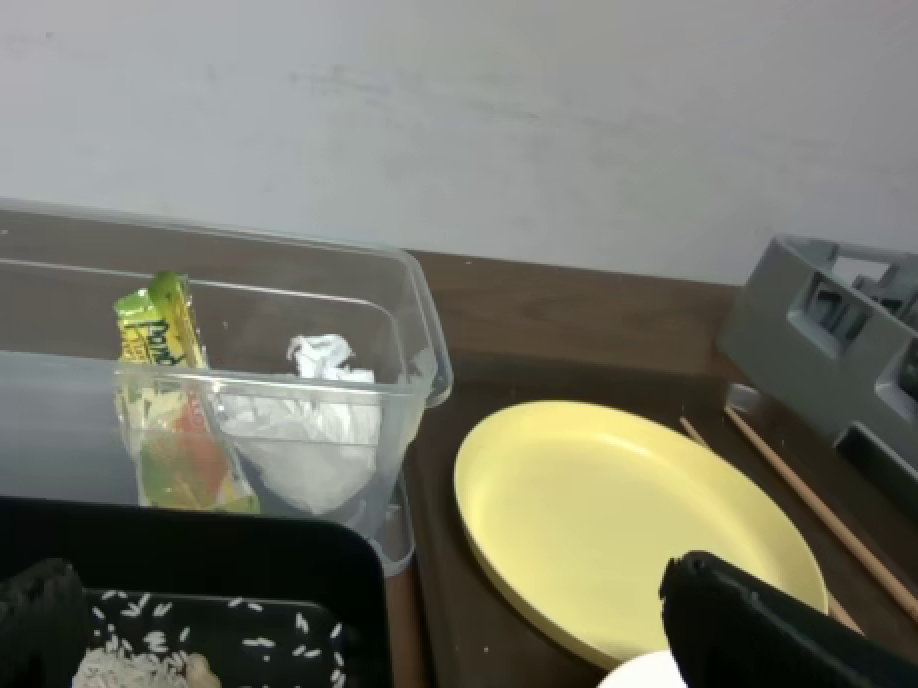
Operator question: is the dark brown serving tray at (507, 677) to the gripper's left in this view?
Nope.
What forward advance puts the fingertips level with the dark brown serving tray?
Approximately 4.3 in.
in my own camera frame should I move up or down so I'm pointing straight at the dark brown serving tray
Down.
